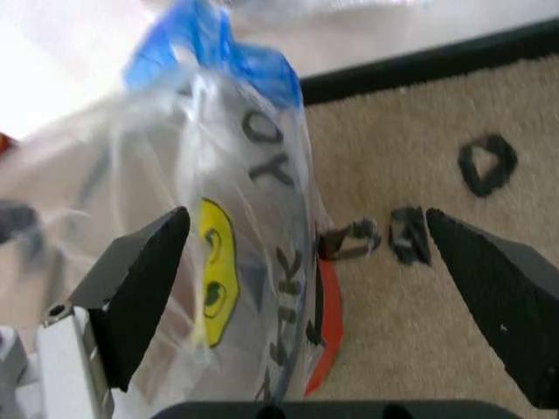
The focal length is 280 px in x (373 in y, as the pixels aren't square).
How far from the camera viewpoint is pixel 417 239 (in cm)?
39.1

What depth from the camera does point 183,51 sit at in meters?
0.246

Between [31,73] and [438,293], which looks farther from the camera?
[31,73]

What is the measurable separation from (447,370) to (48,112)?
799 mm

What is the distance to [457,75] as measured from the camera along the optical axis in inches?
16.34

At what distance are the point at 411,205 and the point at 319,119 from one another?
0.611 feet

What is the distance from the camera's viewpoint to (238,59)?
263 mm

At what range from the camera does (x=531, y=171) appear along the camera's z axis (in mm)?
361

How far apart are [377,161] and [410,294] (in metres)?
0.157

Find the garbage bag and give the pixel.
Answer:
(231, 227)

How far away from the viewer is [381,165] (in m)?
0.437

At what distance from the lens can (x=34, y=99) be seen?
56.6cm

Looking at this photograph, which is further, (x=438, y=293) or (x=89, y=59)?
(x=89, y=59)

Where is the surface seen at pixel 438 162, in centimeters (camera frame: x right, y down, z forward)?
(23.2, -5.3, 40.6)

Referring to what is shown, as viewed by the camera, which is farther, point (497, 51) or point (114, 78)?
point (114, 78)

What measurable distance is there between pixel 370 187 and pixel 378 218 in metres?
0.040

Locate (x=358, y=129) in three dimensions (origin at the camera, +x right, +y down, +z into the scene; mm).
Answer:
(133, -100, 462)

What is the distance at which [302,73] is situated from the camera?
44.8 cm
